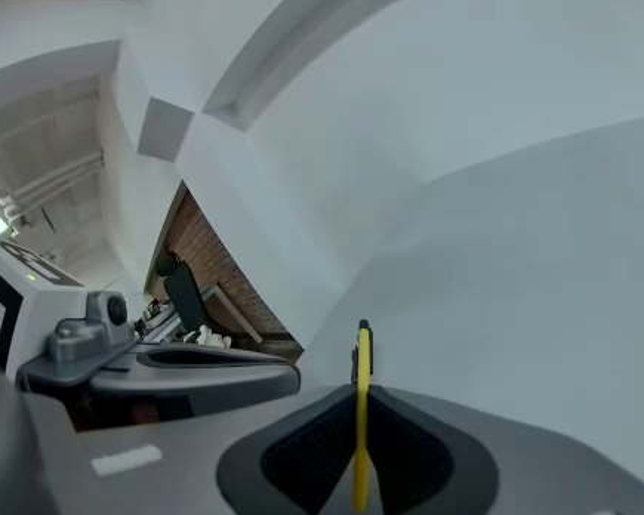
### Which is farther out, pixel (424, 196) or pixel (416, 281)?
pixel (424, 196)

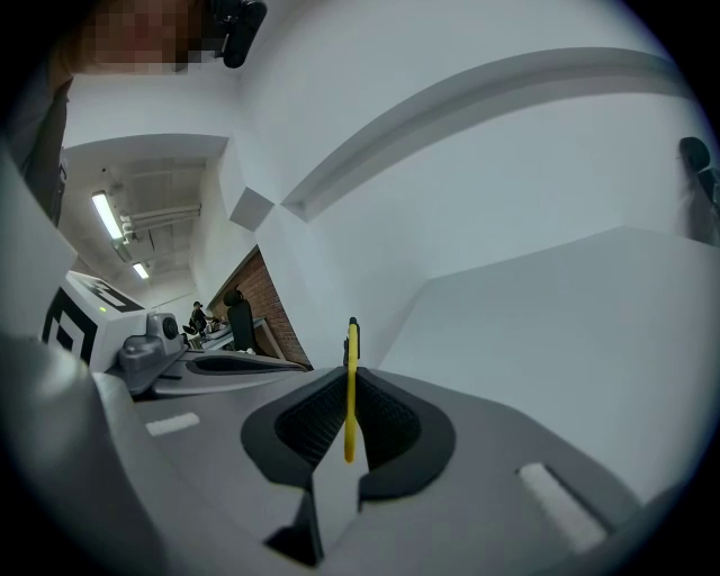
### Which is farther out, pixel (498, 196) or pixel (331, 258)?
pixel (331, 258)

